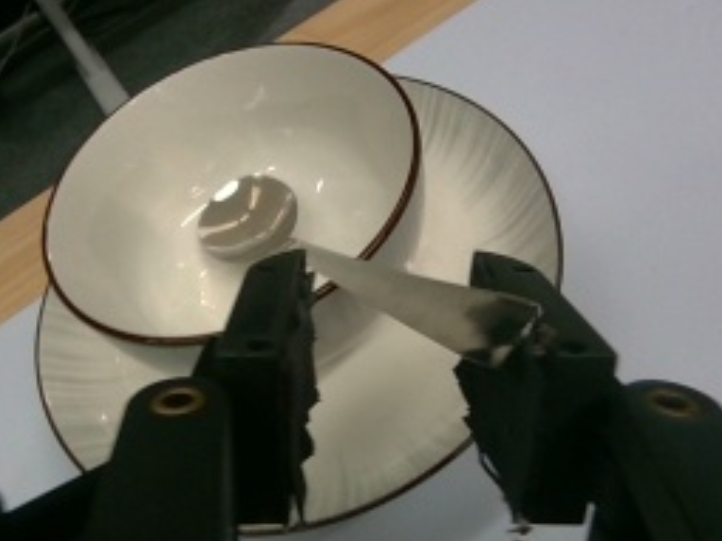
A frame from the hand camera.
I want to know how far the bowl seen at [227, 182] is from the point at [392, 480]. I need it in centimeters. 12
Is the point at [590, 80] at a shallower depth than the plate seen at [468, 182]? nope
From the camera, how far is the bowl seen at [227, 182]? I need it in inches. 9
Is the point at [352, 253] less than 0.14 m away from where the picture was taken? nope
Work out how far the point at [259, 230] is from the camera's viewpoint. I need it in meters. 0.21
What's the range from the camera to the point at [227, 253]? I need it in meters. 0.21
